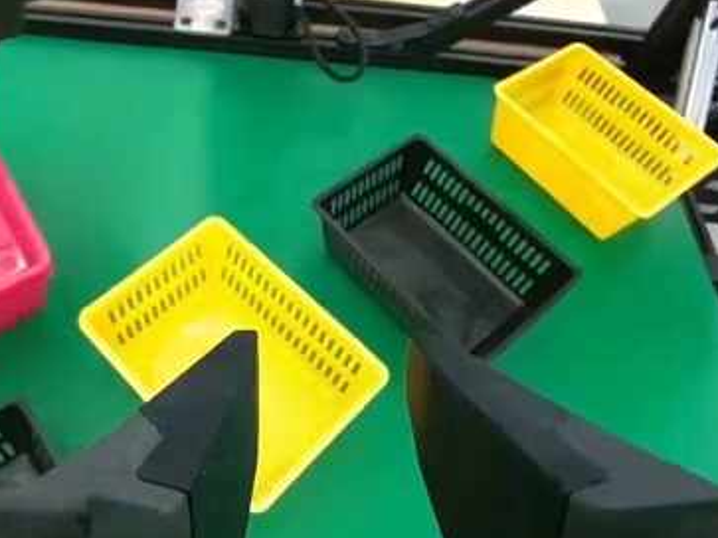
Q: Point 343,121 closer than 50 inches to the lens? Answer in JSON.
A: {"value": true}
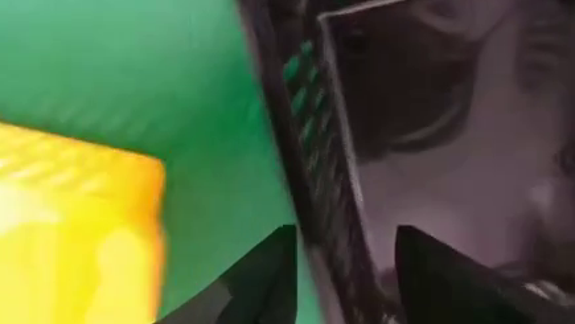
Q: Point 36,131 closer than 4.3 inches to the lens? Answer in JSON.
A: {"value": false}
